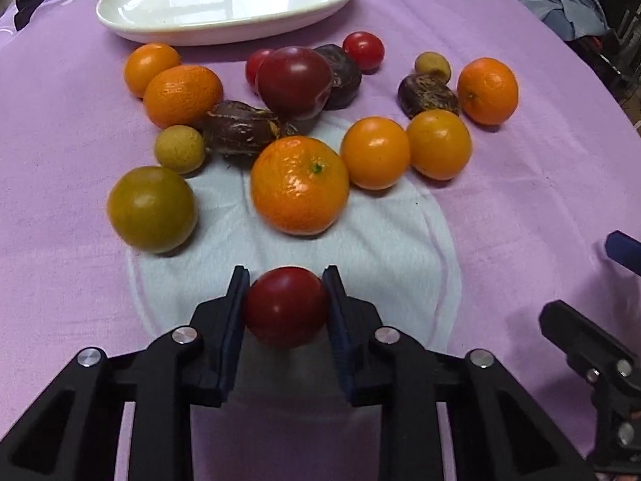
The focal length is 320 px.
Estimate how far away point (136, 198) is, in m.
0.117
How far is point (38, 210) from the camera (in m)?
0.149
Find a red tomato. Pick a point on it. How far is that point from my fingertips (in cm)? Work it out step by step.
Where the fingertips would meet: pixel (284, 281), depth ≈ 13.1 cm
Red tomato: pixel (287, 304), depth ≈ 9.5 cm
Forward = object depth - fingertip depth = 9.5 - 13.1 = -3.6 cm
Right of the fingertips ≈ 0.1 cm
Down from the fingertips ≈ -0.2 cm
Total distance = sqrt(forward^2 + right^2 + down^2) = sqrt((-3.6)^2 + 0.1^2 + (-0.2)^2) = 3.6 cm
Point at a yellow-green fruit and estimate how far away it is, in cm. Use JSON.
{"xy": [179, 146], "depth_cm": 14.7}
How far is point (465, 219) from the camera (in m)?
0.148
